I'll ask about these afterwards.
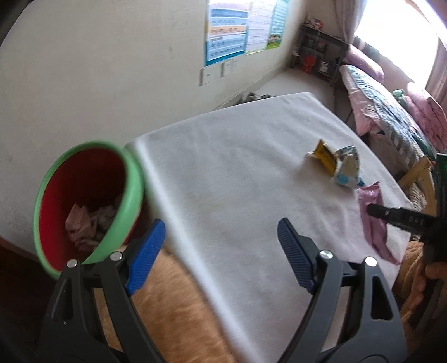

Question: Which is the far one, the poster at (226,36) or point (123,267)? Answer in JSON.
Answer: {"answer": "poster at (226,36)"}

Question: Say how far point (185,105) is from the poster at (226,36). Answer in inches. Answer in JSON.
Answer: {"answer_in": 16.2}

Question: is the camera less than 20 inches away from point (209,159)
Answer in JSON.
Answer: {"answer": true}

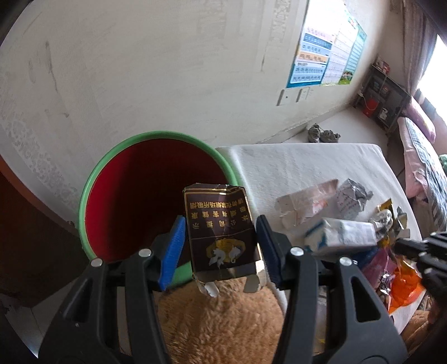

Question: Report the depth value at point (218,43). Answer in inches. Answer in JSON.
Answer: {"answer_in": 13.9}

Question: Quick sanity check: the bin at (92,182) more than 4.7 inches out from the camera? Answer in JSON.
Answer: {"answer": true}

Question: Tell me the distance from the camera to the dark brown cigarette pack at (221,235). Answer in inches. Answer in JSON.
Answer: {"answer_in": 4.6}

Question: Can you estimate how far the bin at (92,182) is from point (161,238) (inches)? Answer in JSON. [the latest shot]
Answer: {"answer_in": 8.9}

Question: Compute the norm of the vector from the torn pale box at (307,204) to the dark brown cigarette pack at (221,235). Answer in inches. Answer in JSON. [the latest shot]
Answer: {"answer_in": 6.2}

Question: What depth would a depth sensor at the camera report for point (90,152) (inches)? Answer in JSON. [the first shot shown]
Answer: {"answer_in": 9.9}

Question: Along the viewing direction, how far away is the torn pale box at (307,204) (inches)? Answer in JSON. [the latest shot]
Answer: {"answer_in": 8.6}

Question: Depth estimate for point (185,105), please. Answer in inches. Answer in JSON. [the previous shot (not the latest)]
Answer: {"answer_in": 28.3}

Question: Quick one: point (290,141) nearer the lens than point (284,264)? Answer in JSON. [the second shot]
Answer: {"answer": false}

